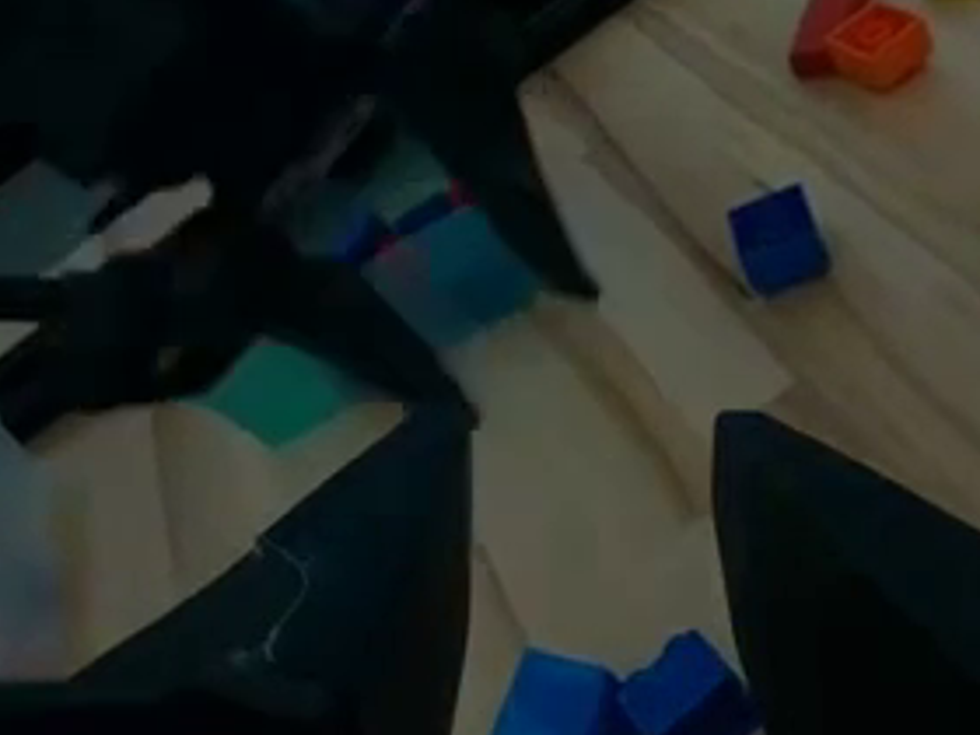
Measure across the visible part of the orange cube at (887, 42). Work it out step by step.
True size ≈ 4.1 cm
Edge pixels: (838, 72), (922, 22)
Size in pixels = √((922 - 838)² + (72 - 22)²) = 98 px
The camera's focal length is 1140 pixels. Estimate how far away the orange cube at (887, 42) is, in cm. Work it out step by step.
Depth = focal length × true size / size in pixels = 1140 × 4.1 / 98 = 47.7 cm
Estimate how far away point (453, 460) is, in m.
0.093
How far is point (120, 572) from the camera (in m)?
0.547
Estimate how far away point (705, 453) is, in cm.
42.0
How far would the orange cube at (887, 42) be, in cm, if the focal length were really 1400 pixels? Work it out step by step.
Depth = focal length × true size / size in pixels = 1400 × 4.1 / 98 = 58.6 cm
